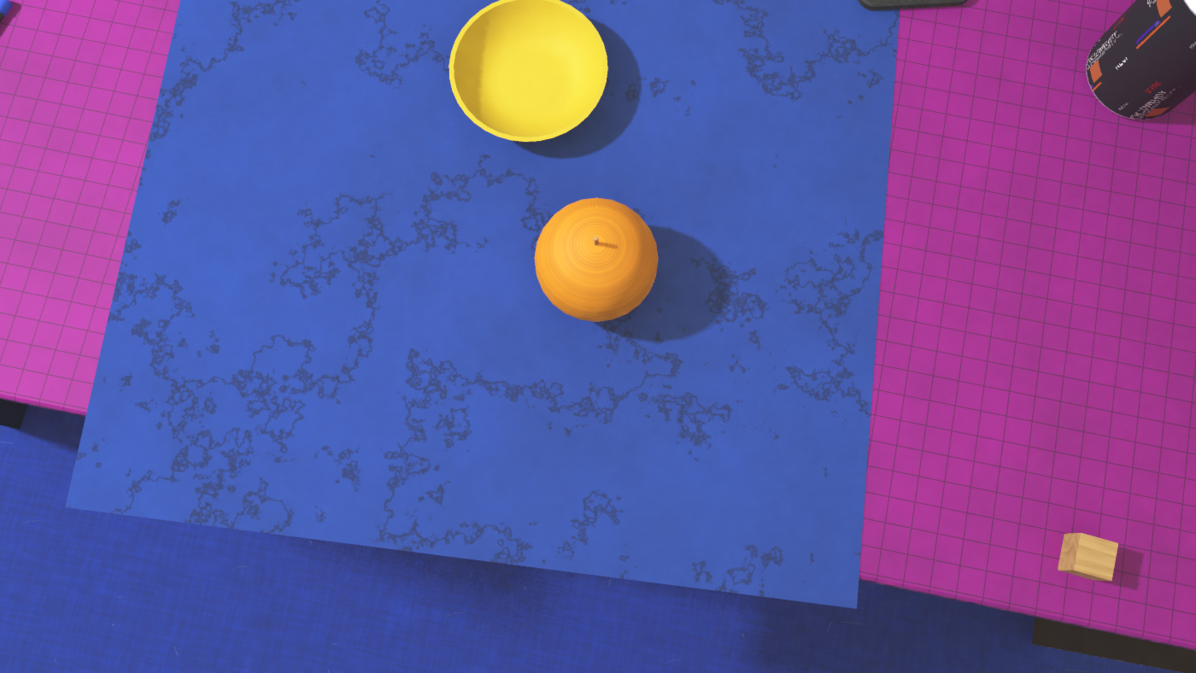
Tell me if the bowl near (528, 68) is nearer to the camera than 20 inches. Write 1 for yes and 0 for no.
Answer: 0
Tell me if the block near (1087, 556) is nearer to the camera than 40 inches. Write 1 for yes and 0 for no.
Answer: 1
Tell me if the spot at (937, 497) is nearer to the camera than 10 inches. Write 1 for yes and 0 for no.
Answer: 0
Tell me if the spot at (472, 48) is nearer to the camera than 50 inches. Write 1 for yes and 0 for no.
Answer: 1
Tell me if the spot at (1065, 294) is nearer to the camera than 40 inches. Write 1 for yes and 0 for no.
Answer: 1
Tell me if the spot at (1140, 77) is nearer to the camera than 10 inches. Write 1 for yes and 0 for no.
Answer: 0
